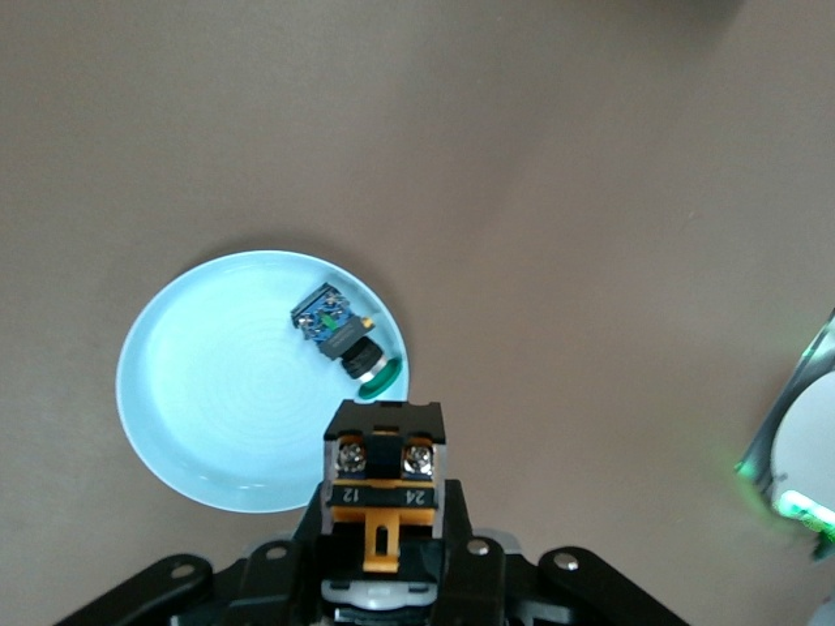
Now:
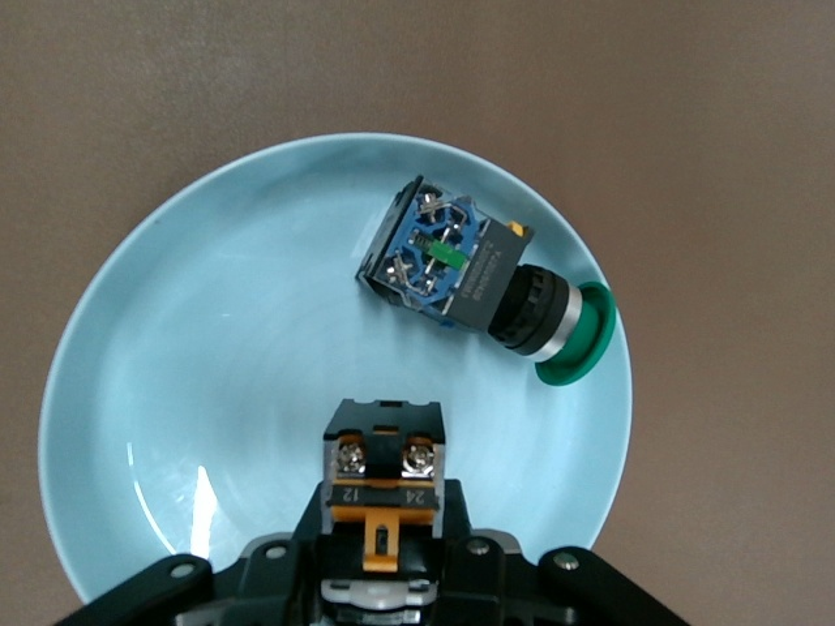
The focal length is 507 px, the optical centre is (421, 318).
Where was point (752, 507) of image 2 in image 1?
hidden
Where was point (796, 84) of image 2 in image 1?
[561, 296]
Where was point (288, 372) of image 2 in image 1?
[243, 343]
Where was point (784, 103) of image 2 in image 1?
[551, 303]
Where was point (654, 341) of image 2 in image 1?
[434, 396]
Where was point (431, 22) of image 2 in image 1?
[372, 210]
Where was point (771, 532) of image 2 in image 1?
hidden
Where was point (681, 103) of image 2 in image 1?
[491, 285]
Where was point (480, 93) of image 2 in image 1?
[384, 249]
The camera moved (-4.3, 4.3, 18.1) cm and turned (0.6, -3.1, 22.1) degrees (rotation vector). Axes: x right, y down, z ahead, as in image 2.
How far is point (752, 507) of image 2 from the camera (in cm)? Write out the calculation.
In image 1: hidden, so can't triangulate
Estimated depth ≈ 23.7 cm
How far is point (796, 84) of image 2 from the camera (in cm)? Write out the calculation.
In image 1: (561, 296)
Lens distortion: small
With the camera's turn undone = (561, 296) rotated by (-0.6, 3.1, -22.1) degrees = (572, 244)
Shift in x = 572 − 796 = -224 px
Pixels from centre = 572 − 421 = 151 px
Depth = (focal length × move right − pixels from centre × move ahead) / shift = (507 × (-4.3) − 151 × 18.1) / (-224) = (-2180.1 − 2733.1) / (-224) = -4913.2 / (-224) = 21.9 cm
